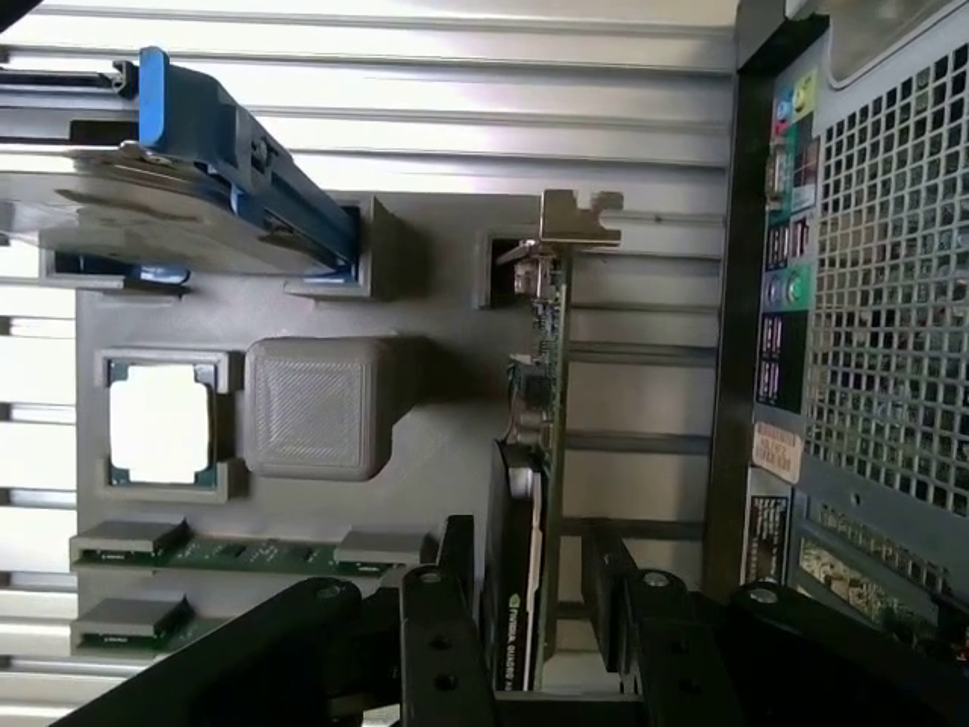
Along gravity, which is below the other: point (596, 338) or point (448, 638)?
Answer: Point (596, 338).
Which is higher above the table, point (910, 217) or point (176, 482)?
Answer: Point (910, 217).
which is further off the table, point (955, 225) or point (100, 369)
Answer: Point (955, 225).
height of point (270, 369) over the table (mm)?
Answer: Around 148 millimeters.
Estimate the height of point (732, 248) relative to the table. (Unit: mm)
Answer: Around 20 millimeters.
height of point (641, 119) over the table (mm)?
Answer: Around 0 millimeters.
